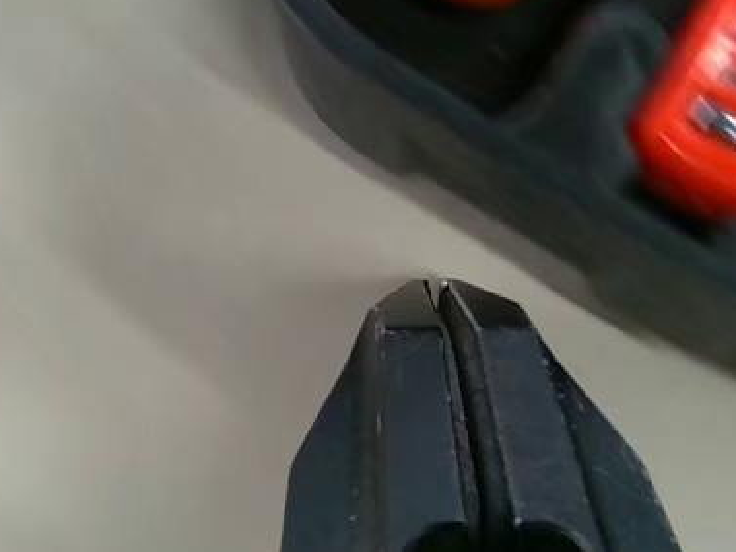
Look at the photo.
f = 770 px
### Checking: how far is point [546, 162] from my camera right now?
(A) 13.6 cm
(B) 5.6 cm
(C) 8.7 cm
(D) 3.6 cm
C

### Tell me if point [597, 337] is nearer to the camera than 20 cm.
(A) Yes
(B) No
A

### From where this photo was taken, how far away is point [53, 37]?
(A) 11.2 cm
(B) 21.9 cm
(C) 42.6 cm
A

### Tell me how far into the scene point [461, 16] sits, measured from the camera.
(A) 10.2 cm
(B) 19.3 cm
A

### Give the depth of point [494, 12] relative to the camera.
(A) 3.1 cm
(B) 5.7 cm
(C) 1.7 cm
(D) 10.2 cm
D

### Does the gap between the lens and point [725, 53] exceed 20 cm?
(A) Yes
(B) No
B

